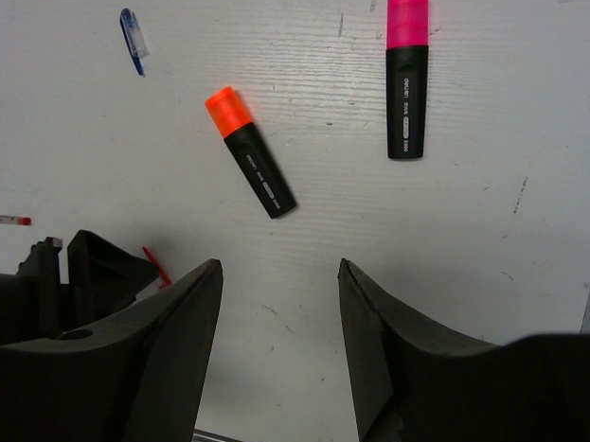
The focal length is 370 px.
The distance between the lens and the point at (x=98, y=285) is 269 millimetres.
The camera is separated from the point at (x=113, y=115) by 327 millimetres.
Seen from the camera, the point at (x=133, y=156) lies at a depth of 329 millimetres.
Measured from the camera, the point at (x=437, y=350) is 62 millimetres away.
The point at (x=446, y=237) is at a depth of 273 millimetres.
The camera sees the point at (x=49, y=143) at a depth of 350 millimetres.
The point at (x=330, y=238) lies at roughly 296 millimetres from the camera.
